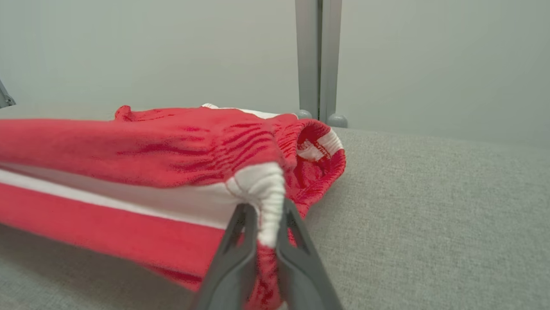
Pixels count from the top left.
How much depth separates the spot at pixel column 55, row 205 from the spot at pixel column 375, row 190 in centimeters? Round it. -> 11
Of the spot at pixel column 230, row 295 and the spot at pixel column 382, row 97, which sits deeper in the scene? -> spot at pixel column 382, row 97
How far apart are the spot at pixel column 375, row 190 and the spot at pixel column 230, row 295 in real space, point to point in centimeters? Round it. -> 20
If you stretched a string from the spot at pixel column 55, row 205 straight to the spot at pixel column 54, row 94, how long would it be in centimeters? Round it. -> 95
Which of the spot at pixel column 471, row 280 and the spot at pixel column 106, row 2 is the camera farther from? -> spot at pixel column 106, row 2
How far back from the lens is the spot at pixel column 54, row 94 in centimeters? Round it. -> 90
